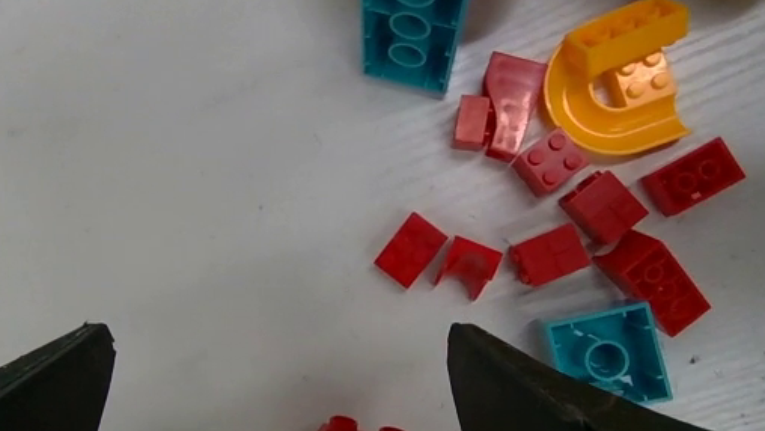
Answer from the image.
(1) Starting from the centre of the picture, which direction leads toward the red stepped brick seen at (640, 264), right or left?
Solution: right
(2) Taking rightward in the camera view as positive, is the sideways position of the red stepped brick seen at (640, 264) minus that of the gripper positive or negative?
Solution: positive
(3) If this photo were mirrored left to right, would the red block seen at (710, 169) end up on the left half?
Solution: yes
(4) Which side of the frame, left or right, holds the red block seen at (710, 169)?
Solution: right
